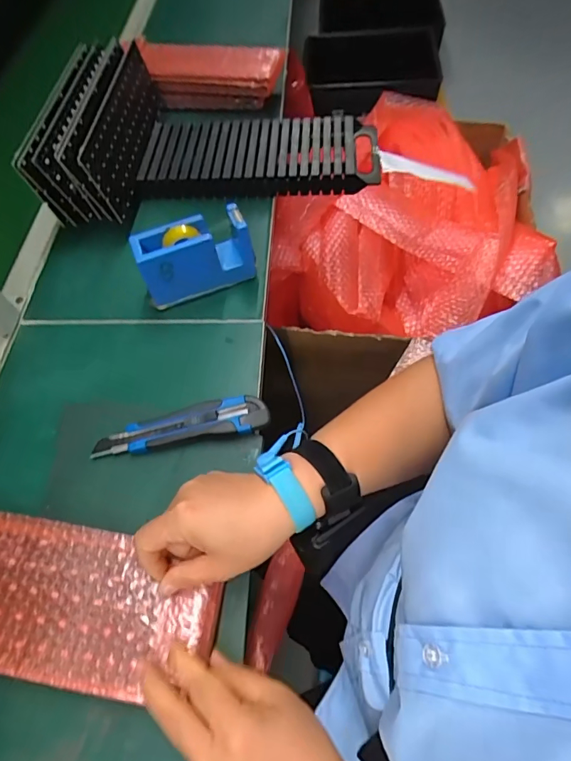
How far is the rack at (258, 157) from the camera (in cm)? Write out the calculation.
Edges: (142, 160), (378, 152)
True span across the view ≈ 34.1 cm
Apparent span = √((378 − 142)² + (160 − 152)²) = 236 px
Focal length ≈ 440 px
Distance = focal length × true span / apparent span = 440 × 34.1 / 236 = 63.6 cm
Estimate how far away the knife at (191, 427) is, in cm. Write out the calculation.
Edges: (93, 447), (268, 412)
True span across the view ≈ 17.9 cm
Apparent span = √((268 − 93)² + (447 − 412)²) = 178 px
Distance = focal length × true span / apparent span = 440 × 17.9 / 178 = 44.2 cm
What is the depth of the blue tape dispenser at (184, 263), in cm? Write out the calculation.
Edges: (140, 273), (250, 237)
True span across the view ≈ 13.5 cm
Apparent span = √((250 − 140)² + (273 − 237)²) = 116 px
Distance = focal length × true span / apparent span = 440 × 13.5 / 116 = 51.2 cm
